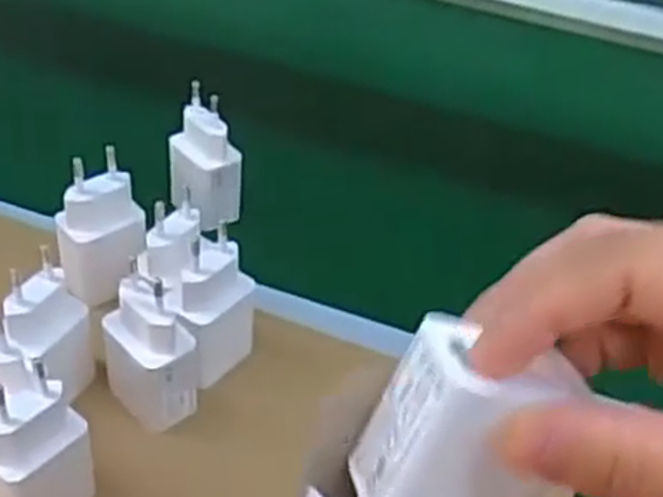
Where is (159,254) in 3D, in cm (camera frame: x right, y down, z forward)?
(-7.8, 0.3, 42.4)

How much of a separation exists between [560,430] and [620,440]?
0.039 ft

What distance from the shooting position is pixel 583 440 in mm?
194

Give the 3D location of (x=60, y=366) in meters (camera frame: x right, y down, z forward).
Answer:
(-0.118, 0.051, 0.401)

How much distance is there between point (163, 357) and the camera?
0.392m

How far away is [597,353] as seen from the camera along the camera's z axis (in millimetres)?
239

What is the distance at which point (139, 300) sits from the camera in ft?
1.272

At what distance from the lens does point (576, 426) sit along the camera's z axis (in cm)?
19.5

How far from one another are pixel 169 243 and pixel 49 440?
4.27 inches

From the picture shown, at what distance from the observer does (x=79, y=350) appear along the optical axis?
41.5 cm

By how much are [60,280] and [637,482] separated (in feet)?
0.901

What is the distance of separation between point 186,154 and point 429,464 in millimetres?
359

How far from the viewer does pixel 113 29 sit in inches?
33.05

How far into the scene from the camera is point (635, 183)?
0.719m

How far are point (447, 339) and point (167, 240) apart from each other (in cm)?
23.5

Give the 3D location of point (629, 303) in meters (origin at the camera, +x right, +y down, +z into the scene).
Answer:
(0.059, 0.011, 0.193)

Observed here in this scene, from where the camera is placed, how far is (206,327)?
41.7cm
